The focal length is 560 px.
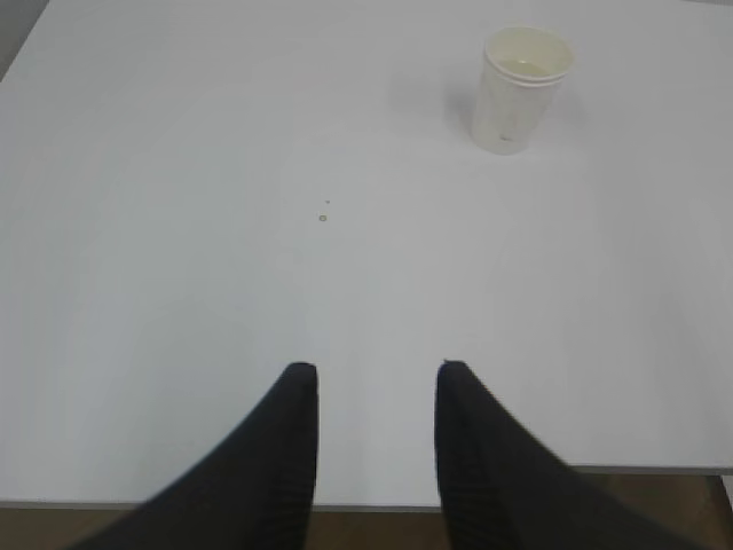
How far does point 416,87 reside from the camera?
0.554 meters

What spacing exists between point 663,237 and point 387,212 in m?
0.231

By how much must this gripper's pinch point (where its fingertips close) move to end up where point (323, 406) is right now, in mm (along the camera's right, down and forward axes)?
(-30, 64, 240)

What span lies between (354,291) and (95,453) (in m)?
0.191

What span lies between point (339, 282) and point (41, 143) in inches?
10.75

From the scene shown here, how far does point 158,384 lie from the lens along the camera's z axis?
35.8 cm

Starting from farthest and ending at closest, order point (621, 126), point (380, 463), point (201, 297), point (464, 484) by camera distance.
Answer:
point (621, 126)
point (201, 297)
point (380, 463)
point (464, 484)

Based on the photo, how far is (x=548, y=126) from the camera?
1.768 feet

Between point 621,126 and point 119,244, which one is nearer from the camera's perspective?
point 119,244

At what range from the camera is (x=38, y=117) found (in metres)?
0.480

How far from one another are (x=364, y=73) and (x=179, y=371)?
34.1cm

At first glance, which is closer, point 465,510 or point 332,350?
point 465,510

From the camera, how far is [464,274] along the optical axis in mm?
431

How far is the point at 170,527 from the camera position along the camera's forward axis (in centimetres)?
6.5

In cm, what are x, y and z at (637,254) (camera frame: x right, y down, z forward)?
(21.9, -0.1, 45.9)

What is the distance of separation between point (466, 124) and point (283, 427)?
1.569 feet

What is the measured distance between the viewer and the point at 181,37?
561 mm

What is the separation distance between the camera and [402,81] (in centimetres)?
55.8

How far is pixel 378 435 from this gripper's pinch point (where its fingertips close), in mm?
246

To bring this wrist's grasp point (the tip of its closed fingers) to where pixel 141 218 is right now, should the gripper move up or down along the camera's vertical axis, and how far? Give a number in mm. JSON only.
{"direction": "up", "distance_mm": 61}

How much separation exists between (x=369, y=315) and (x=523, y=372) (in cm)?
11.3

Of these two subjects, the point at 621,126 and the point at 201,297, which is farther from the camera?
the point at 621,126

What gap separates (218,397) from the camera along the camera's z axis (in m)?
0.357

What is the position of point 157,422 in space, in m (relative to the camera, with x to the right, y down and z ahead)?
(-0.127, 0.101, 0.345)

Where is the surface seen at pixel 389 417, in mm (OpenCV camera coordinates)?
(15, 103, 361)

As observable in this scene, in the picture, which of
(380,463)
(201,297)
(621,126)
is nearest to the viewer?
(380,463)

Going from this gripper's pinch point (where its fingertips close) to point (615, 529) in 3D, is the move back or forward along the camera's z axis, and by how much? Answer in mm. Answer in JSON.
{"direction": "back", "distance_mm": 57}
